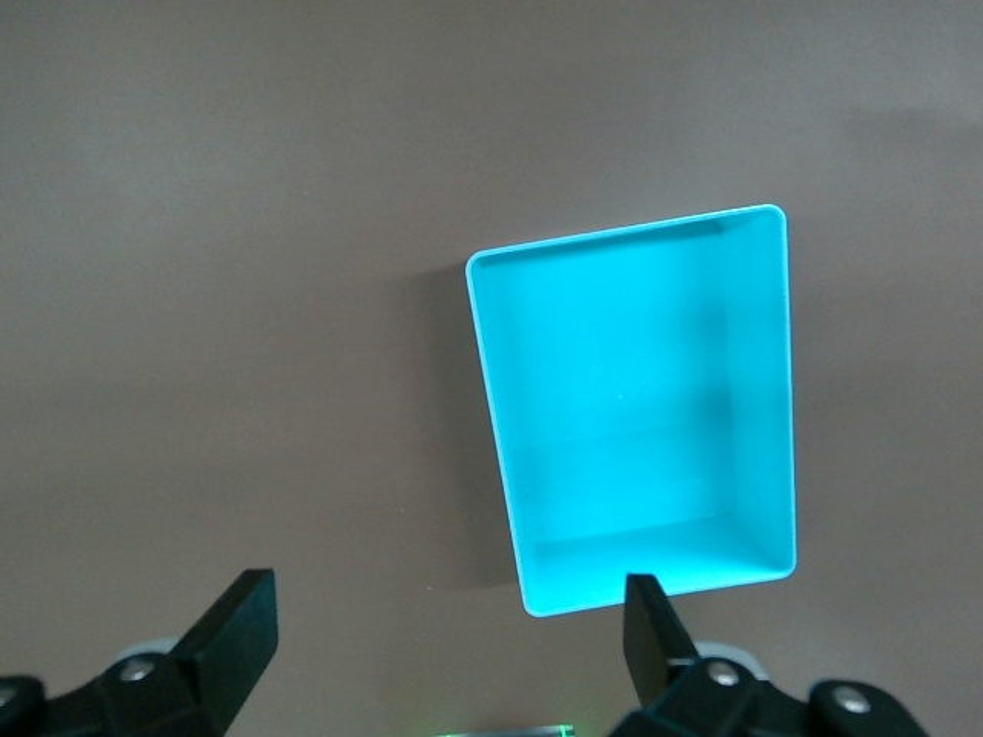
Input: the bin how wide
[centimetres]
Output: It measures about 26.7 centimetres.
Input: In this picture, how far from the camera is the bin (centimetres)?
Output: Close to 48.9 centimetres.
